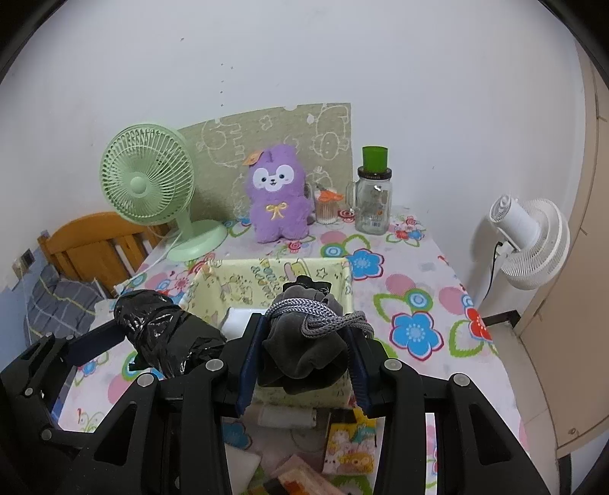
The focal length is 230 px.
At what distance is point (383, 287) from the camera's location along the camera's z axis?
0.370 metres

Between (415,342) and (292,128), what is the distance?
504mm

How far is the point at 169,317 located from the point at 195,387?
0.074 meters

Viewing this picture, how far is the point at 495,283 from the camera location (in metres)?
0.795

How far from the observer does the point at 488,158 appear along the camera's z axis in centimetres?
48.0

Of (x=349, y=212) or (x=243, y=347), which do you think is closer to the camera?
(x=243, y=347)

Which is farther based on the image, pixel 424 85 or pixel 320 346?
pixel 424 85

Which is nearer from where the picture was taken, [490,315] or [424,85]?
[424,85]

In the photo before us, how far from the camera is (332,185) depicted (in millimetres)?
575

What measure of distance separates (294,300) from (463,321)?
0.312 metres

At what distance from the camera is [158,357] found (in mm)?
105

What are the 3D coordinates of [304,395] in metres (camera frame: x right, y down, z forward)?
(0.002, 0.129, 0.198)

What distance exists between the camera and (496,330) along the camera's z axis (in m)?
0.947

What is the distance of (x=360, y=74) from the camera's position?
1.310 feet

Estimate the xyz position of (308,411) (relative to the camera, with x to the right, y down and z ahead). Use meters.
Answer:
(0.006, 0.159, 0.211)

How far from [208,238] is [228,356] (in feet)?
1.608

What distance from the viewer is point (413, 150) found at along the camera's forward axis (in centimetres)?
50.5
